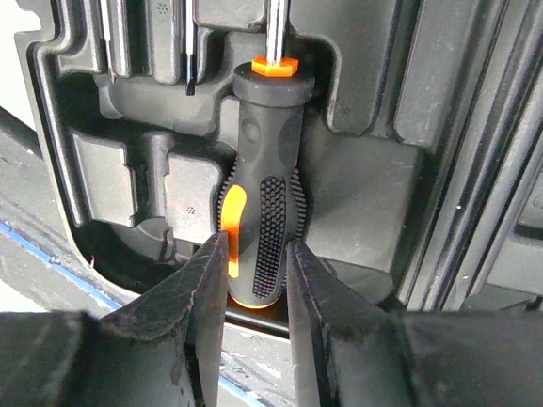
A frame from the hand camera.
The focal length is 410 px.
1. By how much does the camera's distance to the spot at 120,100 exceed its distance to the spot at 123,5 in cm? Digits only.
3.5
2. Please report the distance between the lens and the spot at 276,252. Report lengths in cm. Digits only.
14.6
3. What depth does the camera see the spot at 48,368 at in cm? Digits only.
3.4
4. What's nearer the camera in this picture, the spot at 174,344 or the spot at 77,57?
spot at 174,344
5. I want to know how far the spot at 123,5 is from the spot at 120,100. Report lengths in cm. Digits only.
4.3
6. Can you tell if the spot at 321,99 is more than 9.5 centimetres away from the camera? Return a boolean.
True
7. Kindly provide the distance between the spot at 174,344 and the spot at 77,57. Report lengths in cm. Digits only.
11.5
8. The spot at 48,368 from the spot at 276,252, distance in cm? Digits only.
11.4
